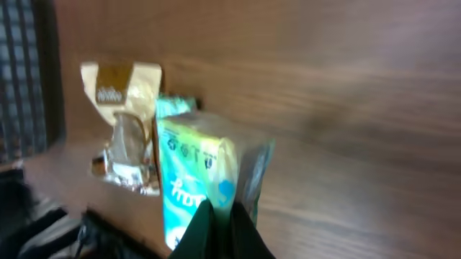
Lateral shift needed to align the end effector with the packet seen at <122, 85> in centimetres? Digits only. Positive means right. -16.1
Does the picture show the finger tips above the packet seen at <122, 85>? no
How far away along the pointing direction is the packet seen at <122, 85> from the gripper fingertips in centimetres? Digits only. 27.1
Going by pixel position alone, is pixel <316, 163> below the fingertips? no
